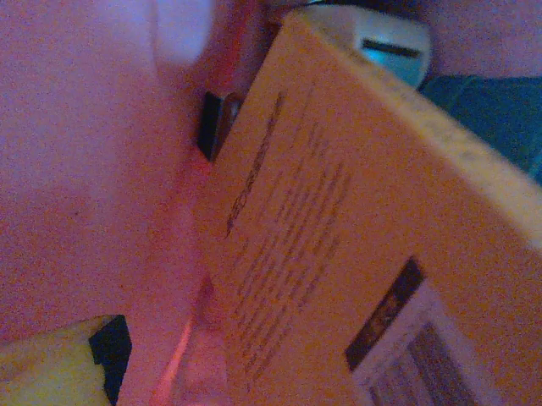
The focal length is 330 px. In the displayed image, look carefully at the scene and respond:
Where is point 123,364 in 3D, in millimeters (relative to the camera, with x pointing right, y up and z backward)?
(-42, -46, -92)

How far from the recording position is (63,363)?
6.7 centimetres

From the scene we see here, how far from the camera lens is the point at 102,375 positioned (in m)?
0.080

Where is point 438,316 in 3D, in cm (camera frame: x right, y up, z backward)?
(3.5, -2.4, -6.9)

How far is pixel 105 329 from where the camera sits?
82 millimetres

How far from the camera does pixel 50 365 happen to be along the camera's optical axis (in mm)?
65

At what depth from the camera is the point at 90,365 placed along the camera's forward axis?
76 millimetres

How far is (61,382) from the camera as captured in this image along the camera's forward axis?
0.066 m

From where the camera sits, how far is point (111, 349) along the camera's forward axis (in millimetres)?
85

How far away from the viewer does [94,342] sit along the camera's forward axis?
77 millimetres

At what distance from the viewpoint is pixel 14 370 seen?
69mm
